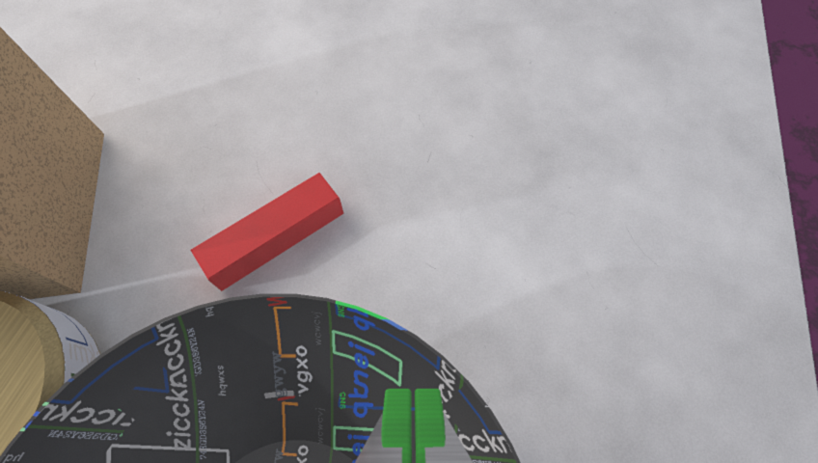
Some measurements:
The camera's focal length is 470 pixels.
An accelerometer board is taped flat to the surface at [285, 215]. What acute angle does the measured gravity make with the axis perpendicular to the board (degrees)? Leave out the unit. 0
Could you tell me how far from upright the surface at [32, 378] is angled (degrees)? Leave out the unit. 90
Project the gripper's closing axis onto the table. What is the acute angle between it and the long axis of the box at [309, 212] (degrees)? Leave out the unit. 36
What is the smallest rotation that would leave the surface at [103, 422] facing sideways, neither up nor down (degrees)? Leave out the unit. 39
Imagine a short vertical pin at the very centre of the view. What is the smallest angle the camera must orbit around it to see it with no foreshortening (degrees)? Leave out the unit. 66
